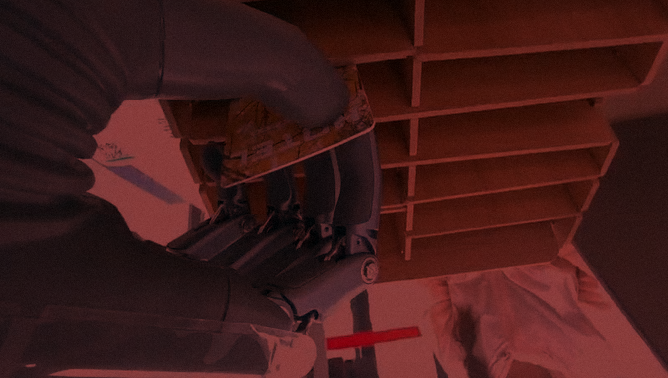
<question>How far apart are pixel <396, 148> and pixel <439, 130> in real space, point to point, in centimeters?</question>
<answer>2.4</answer>
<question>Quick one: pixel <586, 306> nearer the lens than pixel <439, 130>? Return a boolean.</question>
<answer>False</answer>
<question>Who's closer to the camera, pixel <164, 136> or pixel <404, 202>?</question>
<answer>pixel <404, 202></answer>
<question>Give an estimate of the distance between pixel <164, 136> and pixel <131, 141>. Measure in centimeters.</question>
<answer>2.4</answer>
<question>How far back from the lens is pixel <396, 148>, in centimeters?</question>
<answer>17.4</answer>
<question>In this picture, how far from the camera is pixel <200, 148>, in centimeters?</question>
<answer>16.7</answer>
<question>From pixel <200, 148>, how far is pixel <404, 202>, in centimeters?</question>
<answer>10.4</answer>
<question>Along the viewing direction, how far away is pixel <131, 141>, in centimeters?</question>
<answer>25.0</answer>
